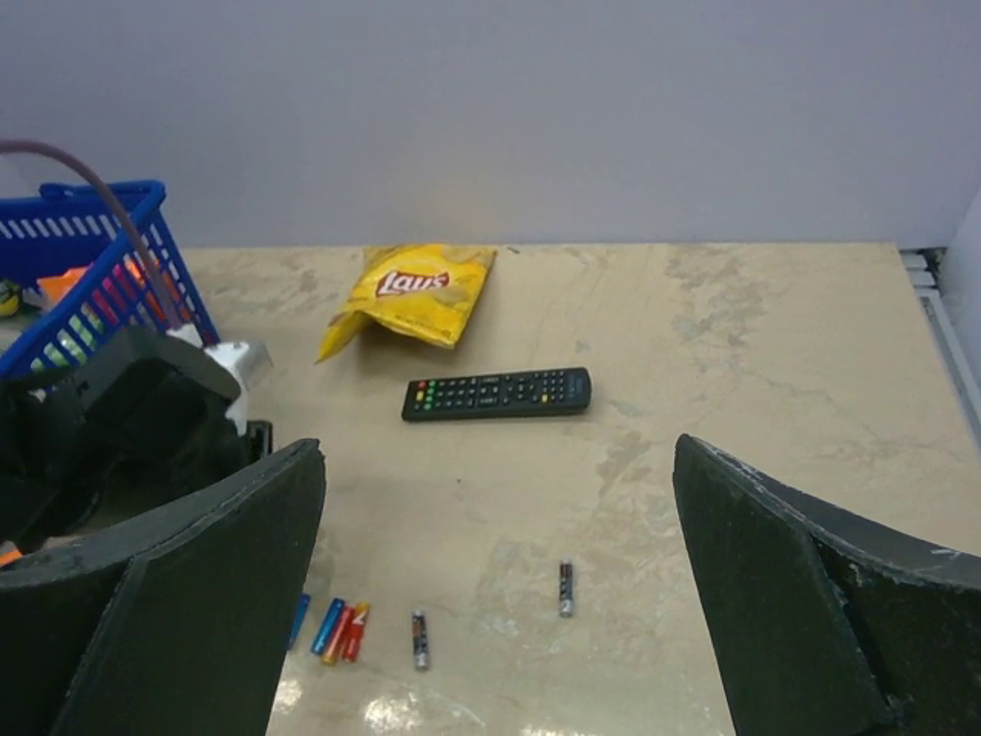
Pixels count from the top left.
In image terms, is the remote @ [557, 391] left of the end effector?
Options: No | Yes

No

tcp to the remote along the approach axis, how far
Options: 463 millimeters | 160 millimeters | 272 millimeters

272 millimeters

